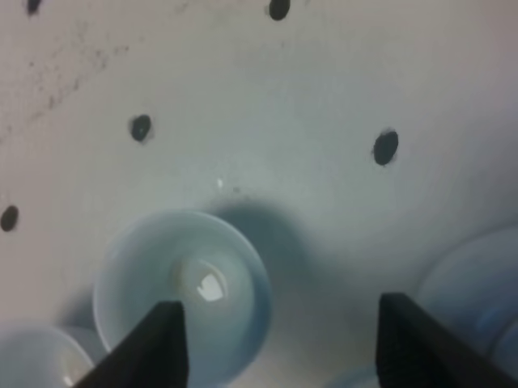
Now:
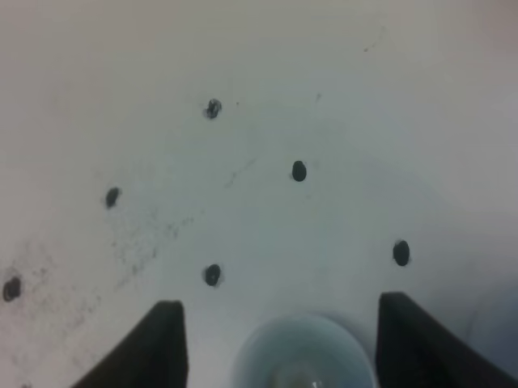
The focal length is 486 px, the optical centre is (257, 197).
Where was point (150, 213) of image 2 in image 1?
[78, 31]
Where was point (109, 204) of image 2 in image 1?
[31, 10]
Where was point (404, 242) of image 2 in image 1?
[394, 132]
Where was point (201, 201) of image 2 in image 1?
[143, 26]
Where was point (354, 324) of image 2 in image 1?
[297, 224]
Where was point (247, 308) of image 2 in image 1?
[174, 177]
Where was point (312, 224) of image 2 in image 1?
[278, 85]
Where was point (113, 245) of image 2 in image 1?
[30, 65]
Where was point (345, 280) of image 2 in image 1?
[301, 167]
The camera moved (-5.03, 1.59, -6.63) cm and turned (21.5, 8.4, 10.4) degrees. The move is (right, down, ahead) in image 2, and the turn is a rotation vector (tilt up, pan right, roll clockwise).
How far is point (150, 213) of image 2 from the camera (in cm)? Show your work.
Match in image 1: (78, 31)
Lens distortion: small
Without the rotation = (78, 31) rotated by (-21.5, -8.4, -10.4) degrees = (-10, 256)
Shift in x = -10 - 150 = -160 px
Pixels from centre = -10 - 257 = -267 px
Depth = (focal length * move right - pixels from centre * move ahead) / shift = (486 * (-5.03) - (-267) * (-6.63)) / (-160) = (-2444.58 - 1770.21) / (-160) = -4214.79 / (-160) = 26.3 cm
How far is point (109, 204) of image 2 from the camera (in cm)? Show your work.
Match in image 1: (31, 10)
Lens distortion: small
Without the rotation = (31, 10) rotated by (-21.5, -8.4, -10.4) degrees = (-62, 244)
Shift in x = -62 - 109 = -171 px
Pixels from centre = -62 - 257 = -319 px
Depth = (focal length * move right - pixels from centre * move ahead) / shift = (486 * (-5.03) - (-319) * (-6.63)) / (-171) = (-2444.58 - 2114.97) / (-171) = -4559.55 / (-171) = 26.7 cm
